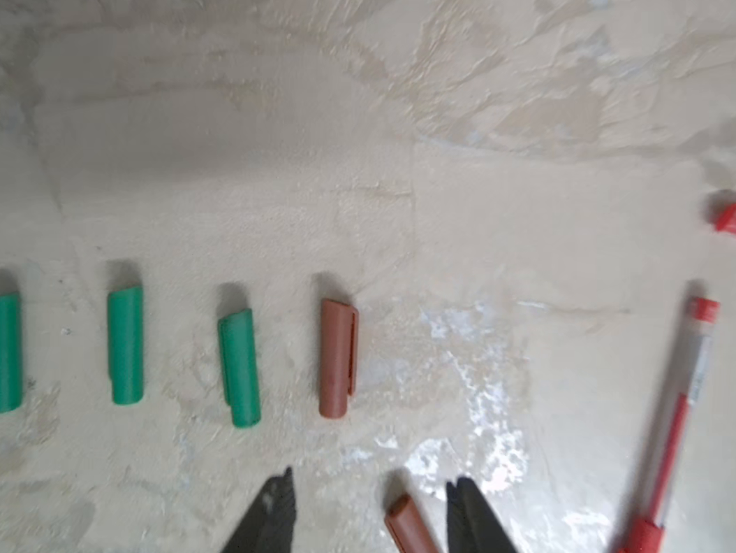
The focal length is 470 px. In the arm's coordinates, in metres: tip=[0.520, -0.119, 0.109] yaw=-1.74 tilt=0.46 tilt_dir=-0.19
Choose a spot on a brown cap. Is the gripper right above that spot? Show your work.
Brown cap: at (337, 314)
Going straight down, the gripper lands at: (372, 374)
Gap right in the image ≈ -0.013 m
Gap up in the image ≈ 0.023 m
Image right, in the arm's axes = (cos(yaw), sin(yaw)) = (cos(-1.74), sin(-1.74)) = (-0.168, -0.986)
Image up, in the arm's axes = (-sin(yaw), cos(yaw)) = (0.986, -0.168)
Move = gap right × image right + gap up × image up = -0.013 × (-0.168, -0.986) + 0.023 × (0.986, -0.168) = (0.025, 0.009) m
Goal = tip + move = (0.520, -0.119) + (0.025, 0.009) = (0.545, -0.110) m
Distance to move = √(0.025² + 0.009²) = 0.027 m
Lined up (within 0.02 m)? 0.027 ≥ 0.02, so no
